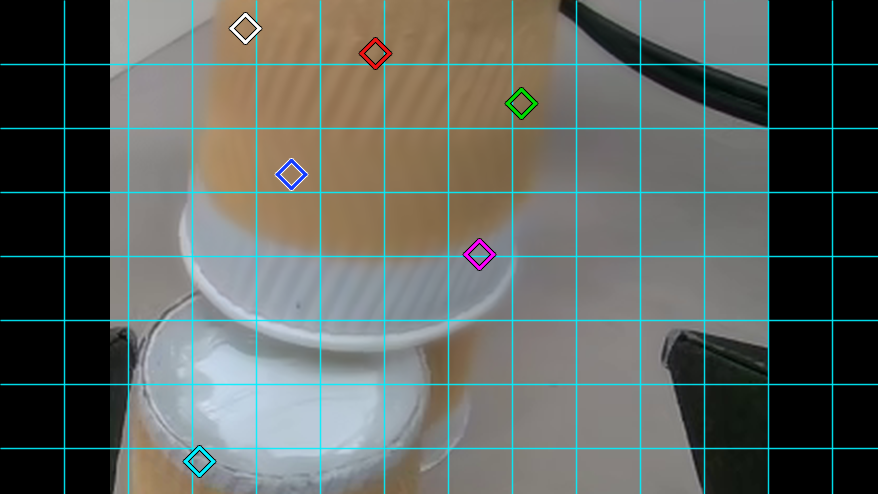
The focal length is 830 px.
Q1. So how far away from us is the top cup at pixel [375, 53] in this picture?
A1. 12.1 centimeters

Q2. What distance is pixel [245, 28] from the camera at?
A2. 12.5 centimeters

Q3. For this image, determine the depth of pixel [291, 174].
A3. 13.0 centimeters

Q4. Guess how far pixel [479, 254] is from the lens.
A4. 14.8 centimeters

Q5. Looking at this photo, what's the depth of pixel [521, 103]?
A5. 13.7 centimeters

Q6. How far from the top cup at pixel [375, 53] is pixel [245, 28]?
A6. 2.1 centimeters

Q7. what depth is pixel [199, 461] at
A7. 13.1 centimeters

